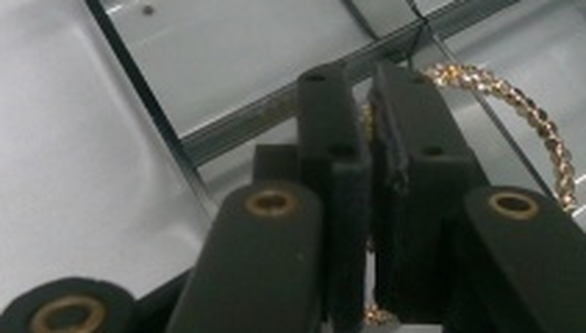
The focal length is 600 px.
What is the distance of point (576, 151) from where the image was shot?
0.492 feet

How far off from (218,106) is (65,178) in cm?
3.8

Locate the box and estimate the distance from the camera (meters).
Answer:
[143, 6], 0.153 meters

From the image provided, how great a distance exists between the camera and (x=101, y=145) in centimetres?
14.1

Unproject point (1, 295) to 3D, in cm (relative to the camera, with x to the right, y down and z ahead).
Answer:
(-6.2, 2.7, 12.9)

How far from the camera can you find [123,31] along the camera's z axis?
15.0 cm

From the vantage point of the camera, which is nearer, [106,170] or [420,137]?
[420,137]

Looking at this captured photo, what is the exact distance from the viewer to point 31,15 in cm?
15.1

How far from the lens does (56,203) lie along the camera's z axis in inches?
5.37

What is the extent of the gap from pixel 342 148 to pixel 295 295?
0.103ft

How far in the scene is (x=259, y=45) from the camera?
152mm

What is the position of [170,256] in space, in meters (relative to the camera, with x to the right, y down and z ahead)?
(-0.027, 0.020, 0.135)

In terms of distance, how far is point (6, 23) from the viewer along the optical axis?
5.88 inches

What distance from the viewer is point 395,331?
5.23 inches

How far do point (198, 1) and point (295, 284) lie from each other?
0.108 m

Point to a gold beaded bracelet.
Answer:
(534,117)

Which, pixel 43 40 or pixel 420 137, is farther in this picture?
pixel 43 40

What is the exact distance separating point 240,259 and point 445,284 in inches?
1.32

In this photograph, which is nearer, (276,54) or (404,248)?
(404,248)
